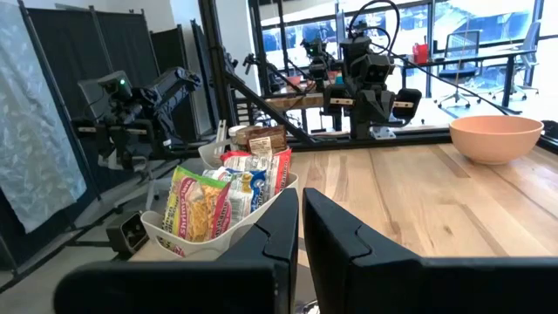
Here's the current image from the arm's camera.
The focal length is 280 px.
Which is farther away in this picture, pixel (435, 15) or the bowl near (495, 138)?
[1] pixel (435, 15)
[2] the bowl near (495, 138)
[1]
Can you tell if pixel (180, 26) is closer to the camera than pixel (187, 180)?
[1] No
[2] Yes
[1]
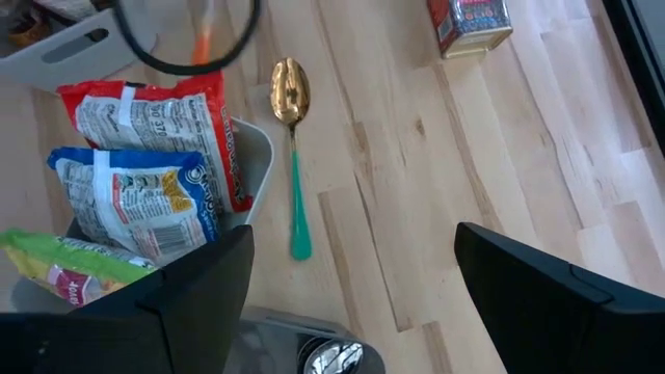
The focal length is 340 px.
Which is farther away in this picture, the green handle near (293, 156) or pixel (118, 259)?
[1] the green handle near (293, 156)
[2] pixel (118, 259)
[1]
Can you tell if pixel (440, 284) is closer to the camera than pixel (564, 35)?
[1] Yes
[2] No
[1]
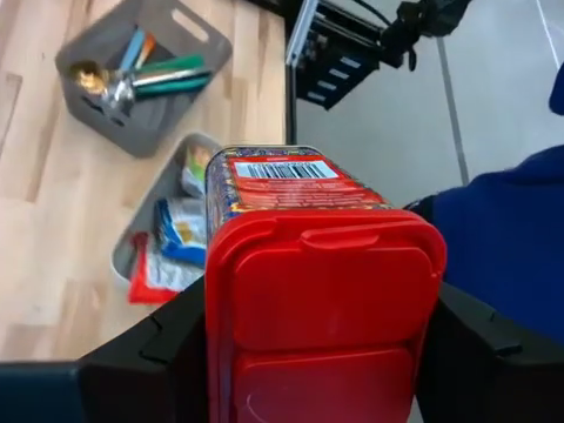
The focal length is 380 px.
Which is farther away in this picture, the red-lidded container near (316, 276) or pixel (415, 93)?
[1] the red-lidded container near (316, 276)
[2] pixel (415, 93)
[2]
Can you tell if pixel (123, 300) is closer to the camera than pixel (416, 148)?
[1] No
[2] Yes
[2]
